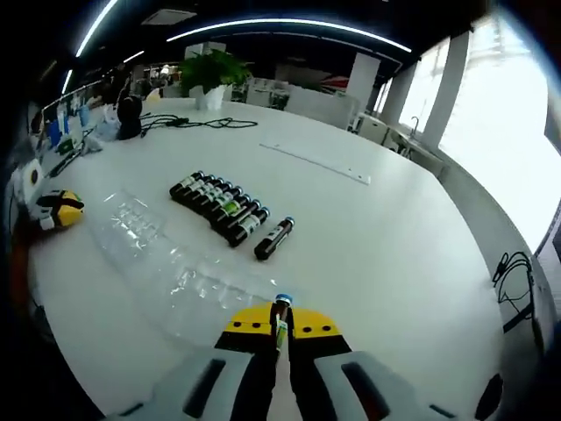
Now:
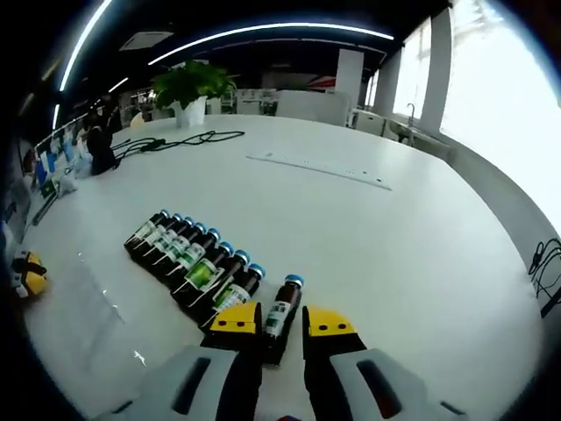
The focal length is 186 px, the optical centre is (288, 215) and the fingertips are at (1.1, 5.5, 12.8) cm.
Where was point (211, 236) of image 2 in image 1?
[237, 190]
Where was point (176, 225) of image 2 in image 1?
[212, 181]
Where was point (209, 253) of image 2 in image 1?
[236, 198]
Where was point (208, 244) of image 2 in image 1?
[235, 194]
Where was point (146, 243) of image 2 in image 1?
[190, 189]
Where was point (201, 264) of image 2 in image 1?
[231, 203]
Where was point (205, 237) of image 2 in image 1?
[233, 190]
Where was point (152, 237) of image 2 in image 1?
[194, 186]
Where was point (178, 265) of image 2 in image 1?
[216, 204]
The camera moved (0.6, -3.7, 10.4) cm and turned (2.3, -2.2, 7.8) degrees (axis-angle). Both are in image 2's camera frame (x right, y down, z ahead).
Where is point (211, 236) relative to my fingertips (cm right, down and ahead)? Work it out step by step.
Match in image 1: (237, 190)
Lens distortion: too large to triangulate
Estimated depth ~ 16.7 cm
Right of the camera ~ -7.3 cm
Down from the camera ~ 2.0 cm
Offset = (right, down, depth) - fingertips = (-7.3, 2.0, 16.7) - (1.1, 5.5, 12.8) = (-8.4, -3.5, 3.9) cm
Between the fingers? no
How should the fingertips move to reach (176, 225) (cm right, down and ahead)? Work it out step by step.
Match in image 1: (212, 181)
Lens distortion: too large to triangulate
Estimated depth ~ 17.0 cm
Right of the camera ~ -11.7 cm
Down from the camera ~ 1.0 cm
Offset = (right, down, depth) - fingertips = (-11.7, 1.0, 17.0) - (1.1, 5.5, 12.8) = (-12.8, -4.5, 4.2) cm
Between the fingers? no
